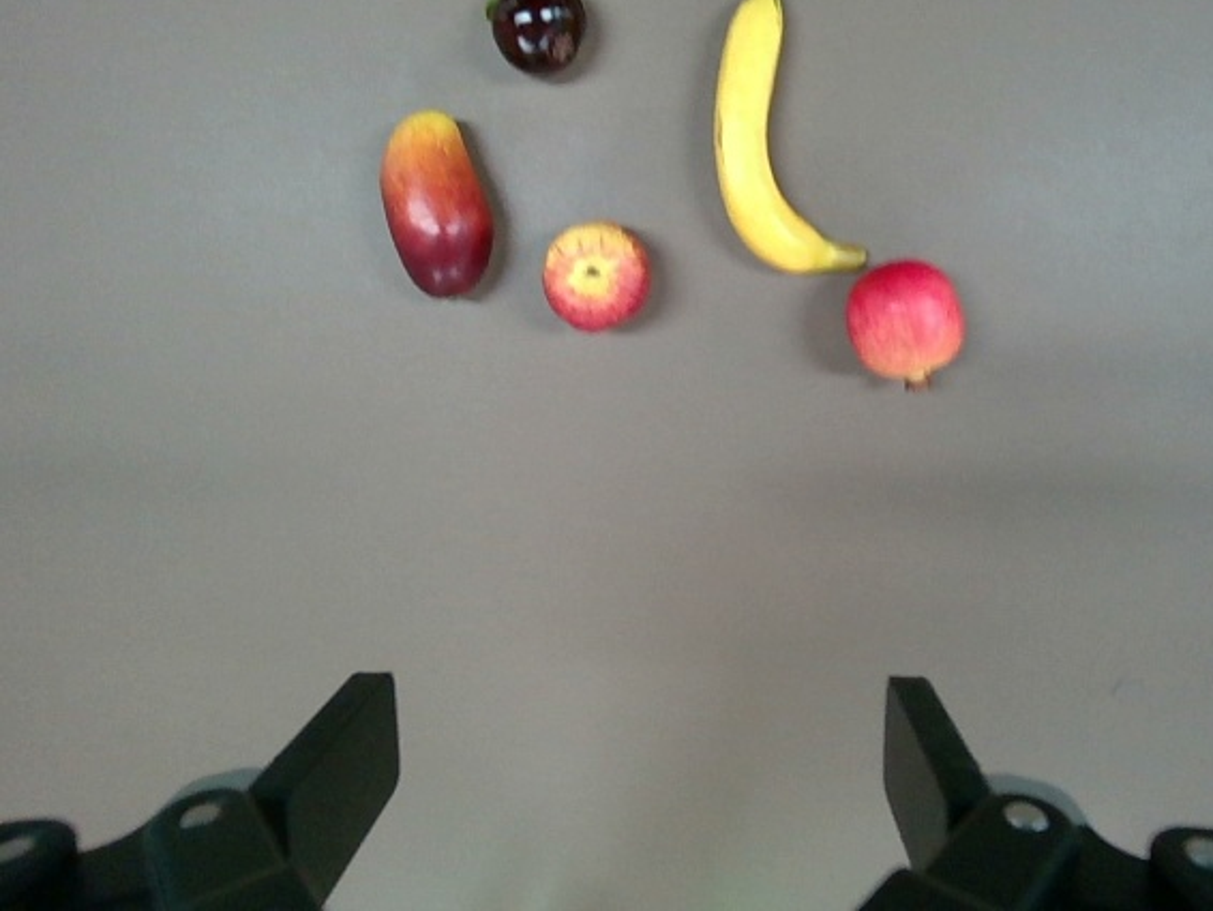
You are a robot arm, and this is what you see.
> What distance is there between the banana located at (749,140) and the apple located at (596,277)? Answer in a sentence.
It's about 133 millimetres.
> What gripper opening do I need for the apple? Tell me briefly.
Somewhere near 68 millimetres.
